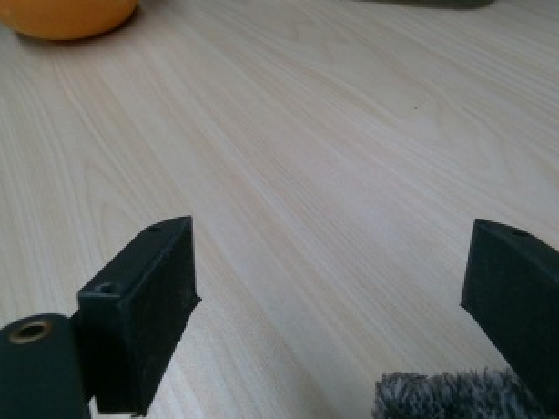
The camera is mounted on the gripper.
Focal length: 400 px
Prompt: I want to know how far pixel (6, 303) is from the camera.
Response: Approximately 19.0 centimetres.

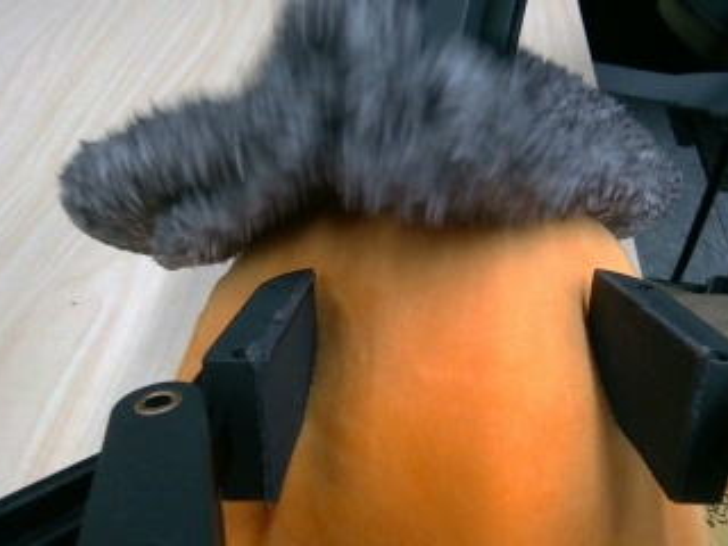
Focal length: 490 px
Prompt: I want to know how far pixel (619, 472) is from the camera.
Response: Approximately 7.3 centimetres.

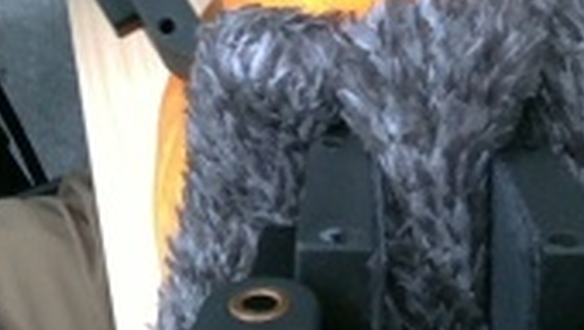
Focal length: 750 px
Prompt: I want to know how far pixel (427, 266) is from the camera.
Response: Approximately 8.6 centimetres.

